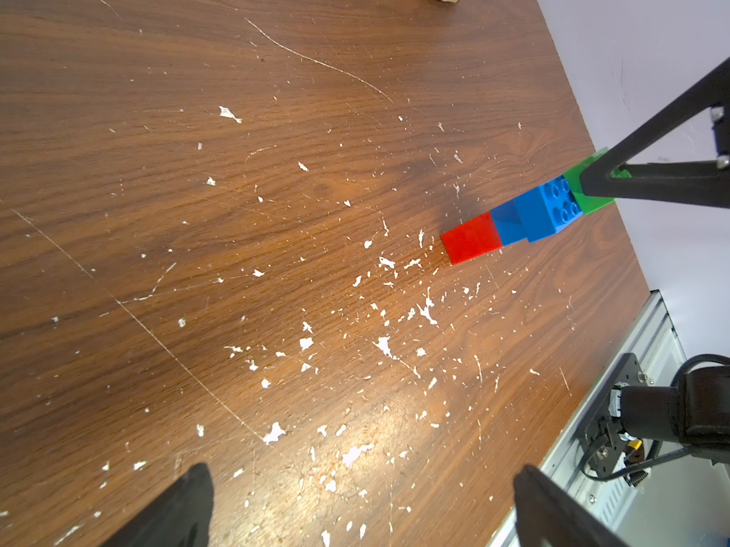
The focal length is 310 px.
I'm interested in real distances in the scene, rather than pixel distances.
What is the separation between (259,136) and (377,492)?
0.267m

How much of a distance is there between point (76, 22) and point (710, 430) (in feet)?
1.994

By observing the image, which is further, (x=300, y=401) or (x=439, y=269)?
(x=439, y=269)

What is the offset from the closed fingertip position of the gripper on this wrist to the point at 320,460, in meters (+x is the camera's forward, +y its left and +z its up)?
(0.114, 0.029, -0.067)

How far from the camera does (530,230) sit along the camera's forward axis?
0.227 m

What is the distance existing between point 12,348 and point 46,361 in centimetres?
1.4

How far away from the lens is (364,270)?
0.261m

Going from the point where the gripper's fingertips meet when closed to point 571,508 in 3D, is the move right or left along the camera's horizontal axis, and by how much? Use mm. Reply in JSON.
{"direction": "right", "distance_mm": 50}

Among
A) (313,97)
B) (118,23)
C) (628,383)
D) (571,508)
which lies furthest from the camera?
(628,383)

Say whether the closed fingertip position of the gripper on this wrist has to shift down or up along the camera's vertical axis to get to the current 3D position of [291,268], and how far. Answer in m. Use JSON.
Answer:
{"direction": "up", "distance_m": 0.057}

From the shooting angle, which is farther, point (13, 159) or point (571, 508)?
point (13, 159)

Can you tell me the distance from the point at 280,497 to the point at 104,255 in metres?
0.172

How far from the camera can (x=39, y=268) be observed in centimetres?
15.5

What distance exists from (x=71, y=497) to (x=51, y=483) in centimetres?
1.1

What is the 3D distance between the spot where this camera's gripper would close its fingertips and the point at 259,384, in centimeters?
12.5

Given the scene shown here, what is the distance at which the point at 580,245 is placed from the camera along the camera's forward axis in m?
0.483

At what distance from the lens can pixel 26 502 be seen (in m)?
0.134

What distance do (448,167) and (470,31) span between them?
0.223 m

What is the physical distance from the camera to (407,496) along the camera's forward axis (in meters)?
0.236

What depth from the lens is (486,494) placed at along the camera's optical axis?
0.914ft

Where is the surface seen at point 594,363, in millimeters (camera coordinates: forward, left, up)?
(431, -321, -118)

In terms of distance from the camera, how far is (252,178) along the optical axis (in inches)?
8.92

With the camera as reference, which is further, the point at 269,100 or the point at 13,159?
the point at 269,100

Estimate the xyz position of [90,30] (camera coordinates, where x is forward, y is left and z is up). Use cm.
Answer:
(19.3, 17.1, 14.2)

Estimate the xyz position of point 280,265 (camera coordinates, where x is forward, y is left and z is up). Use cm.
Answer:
(22.3, 6.2, 0.4)

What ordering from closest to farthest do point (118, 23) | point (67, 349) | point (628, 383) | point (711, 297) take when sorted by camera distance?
point (67, 349), point (118, 23), point (628, 383), point (711, 297)

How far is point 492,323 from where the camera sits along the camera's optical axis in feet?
1.094
